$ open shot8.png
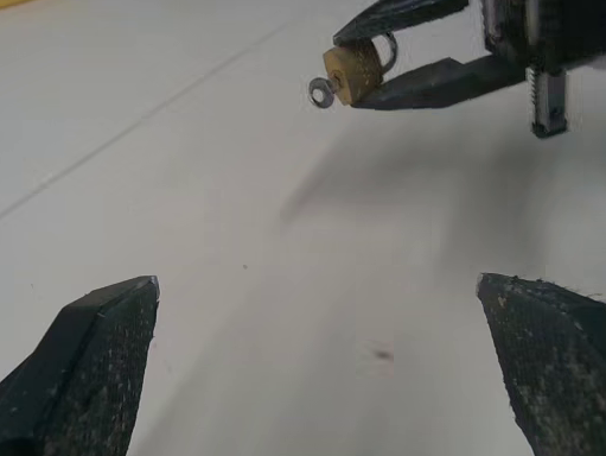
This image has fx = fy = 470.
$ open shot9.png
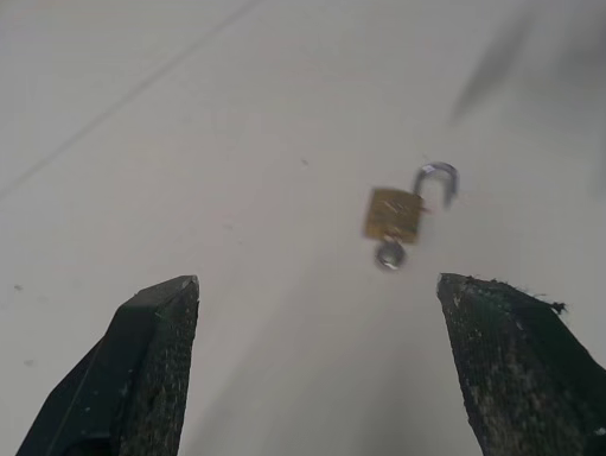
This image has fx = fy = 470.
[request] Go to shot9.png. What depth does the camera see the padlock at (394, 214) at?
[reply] roughly 22.5 cm
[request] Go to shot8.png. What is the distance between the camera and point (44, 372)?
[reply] roughly 6.2 cm
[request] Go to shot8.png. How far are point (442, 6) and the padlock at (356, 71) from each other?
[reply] roughly 4.0 cm
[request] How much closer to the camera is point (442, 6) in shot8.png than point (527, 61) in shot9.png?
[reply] 11.3 cm
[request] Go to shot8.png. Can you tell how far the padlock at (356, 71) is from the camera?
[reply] roughly 19.9 cm
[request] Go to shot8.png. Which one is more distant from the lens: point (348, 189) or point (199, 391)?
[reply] point (348, 189)
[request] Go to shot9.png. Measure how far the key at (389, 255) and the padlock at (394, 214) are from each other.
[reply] roughly 2.5 cm
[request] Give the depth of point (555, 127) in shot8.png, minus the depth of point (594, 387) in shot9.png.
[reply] 14.0 cm
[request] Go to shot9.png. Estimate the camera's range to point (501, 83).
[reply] roughly 28.5 cm
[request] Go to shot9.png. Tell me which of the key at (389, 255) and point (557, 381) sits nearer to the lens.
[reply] point (557, 381)
